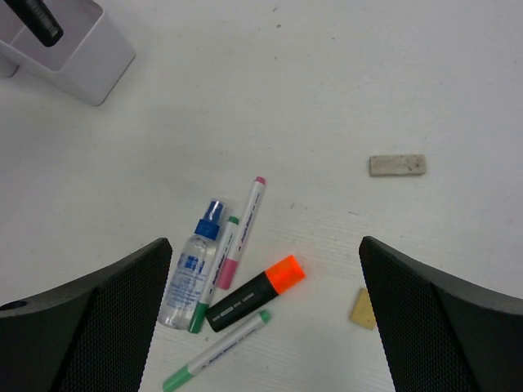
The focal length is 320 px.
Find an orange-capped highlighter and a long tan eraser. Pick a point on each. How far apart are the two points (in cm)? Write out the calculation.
Orange-capped highlighter: at (276, 279), depth ≈ 30.8 cm
Long tan eraser: at (384, 165), depth ≈ 32.9 cm
Difference in the image plane ≈ 15.8 cm
Depth difference = 32.9 - 30.8 = 2.1 cm
Distance = √(difference in the image plane² + depth difference²) = √(15.8² + 2.1²) = 15.9 cm
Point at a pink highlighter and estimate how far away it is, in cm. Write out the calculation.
Location: (233, 259)
Edge pixels: (222, 288), (262, 177)
Size in pixels = √((262 - 222)² + (288 - 177)²) = 118 px
Physical size ≈ 12.3 cm
Distance = focal length × physical size / size in pixels = 320 × 12.3 / 118 = 33.4 cm
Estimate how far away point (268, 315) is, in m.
0.31
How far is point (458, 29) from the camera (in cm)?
36.8
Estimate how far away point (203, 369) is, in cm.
30.7
